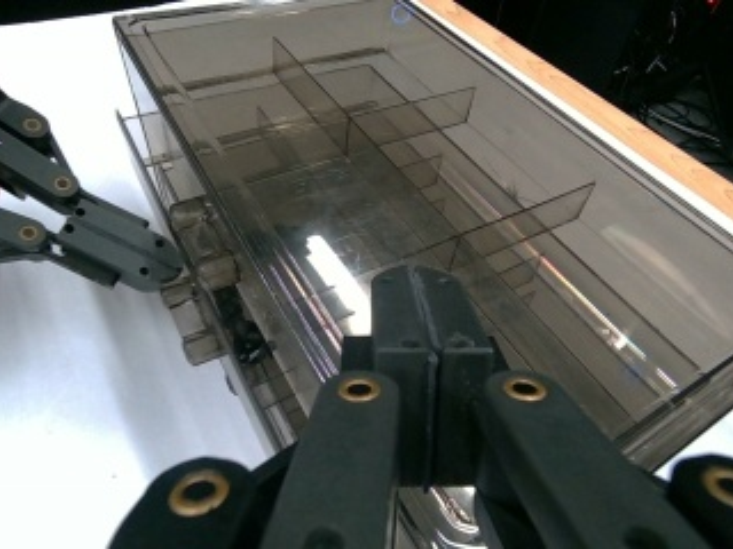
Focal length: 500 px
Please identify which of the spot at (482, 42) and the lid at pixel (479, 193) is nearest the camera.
the lid at pixel (479, 193)
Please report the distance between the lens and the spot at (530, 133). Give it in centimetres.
about 20.3 centimetres
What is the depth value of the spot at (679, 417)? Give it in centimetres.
about 10.8 centimetres
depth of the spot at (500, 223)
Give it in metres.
about 0.167 metres
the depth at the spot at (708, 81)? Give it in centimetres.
about 165.5 centimetres
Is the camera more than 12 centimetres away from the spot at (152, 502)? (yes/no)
no
